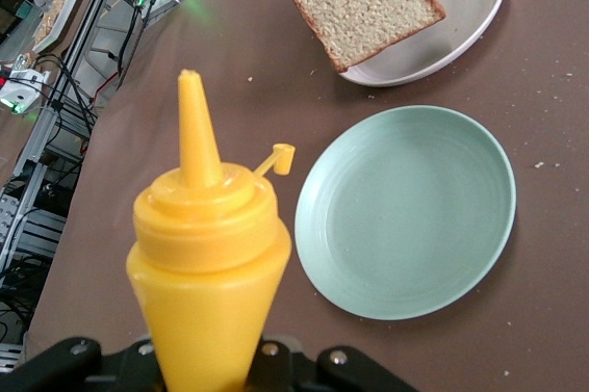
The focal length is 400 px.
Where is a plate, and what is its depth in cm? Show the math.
Position in the image: (405, 213)
Edge pixels: (323, 295), (487, 131)
Span in the image = sqrt((487 - 323)^2 + (295 - 131)^2) = 232 px
Actual span: about 19.5 cm
Depth = focal length * actual span / span in the image = 400 * 19.5 / 232 = 33.6 cm
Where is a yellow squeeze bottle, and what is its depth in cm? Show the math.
Position in the image: (210, 252)
Edge pixels: (135, 230), (281, 275)
Span in the image = sqrt((281 - 135)^2 + (275 - 230)^2) = 153 px
Actual span: about 3.8 cm
Depth = focal length * actual span / span in the image = 400 * 3.8 / 153 = 9.9 cm
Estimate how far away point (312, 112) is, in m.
0.509
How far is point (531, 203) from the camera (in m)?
0.305
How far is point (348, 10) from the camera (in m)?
0.409
